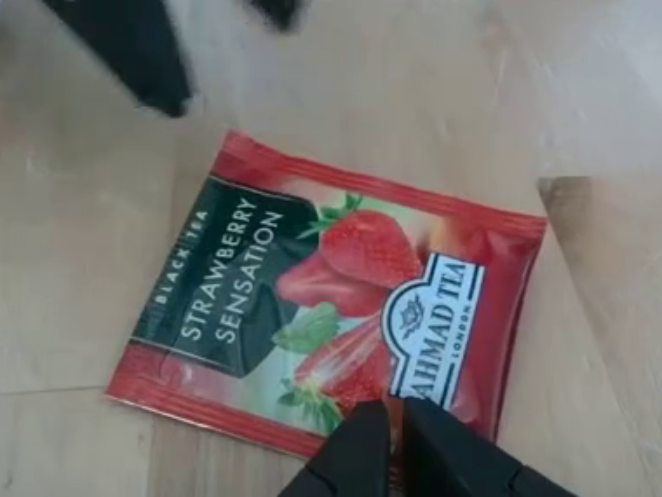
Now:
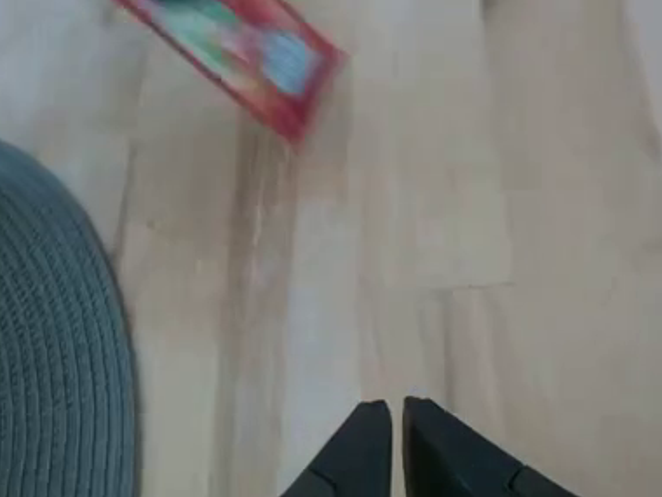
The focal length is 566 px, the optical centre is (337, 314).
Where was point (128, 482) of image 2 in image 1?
out of view
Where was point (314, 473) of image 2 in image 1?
on the gripper
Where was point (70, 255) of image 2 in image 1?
out of view
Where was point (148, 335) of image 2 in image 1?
out of view
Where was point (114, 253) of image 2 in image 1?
out of view
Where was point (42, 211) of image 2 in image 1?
out of view
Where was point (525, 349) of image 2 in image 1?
out of view
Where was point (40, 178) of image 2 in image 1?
out of view
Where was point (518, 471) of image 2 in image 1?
on the gripper
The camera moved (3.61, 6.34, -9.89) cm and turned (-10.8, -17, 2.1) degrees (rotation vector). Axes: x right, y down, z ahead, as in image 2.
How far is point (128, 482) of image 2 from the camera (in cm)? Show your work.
Match in image 1: out of view, so can't triangulate
Depth by eye ≈ 17.5 cm
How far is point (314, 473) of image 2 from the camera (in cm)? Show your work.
Match in image 1: it moves with the camera, so can't triangulate
Depth by eye ≈ 7.3 cm
